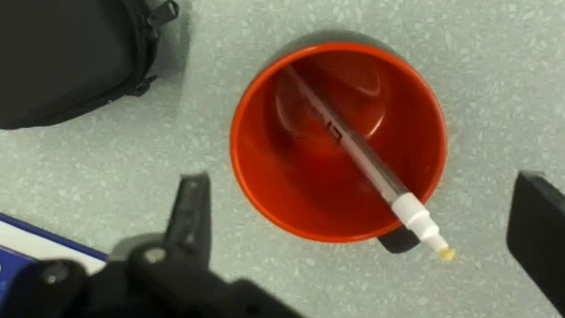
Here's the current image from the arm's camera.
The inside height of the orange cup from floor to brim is 80 millimetres.
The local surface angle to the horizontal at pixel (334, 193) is 86°.
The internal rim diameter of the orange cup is 82 millimetres.
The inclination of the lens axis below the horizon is 68°.
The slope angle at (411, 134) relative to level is 83°.
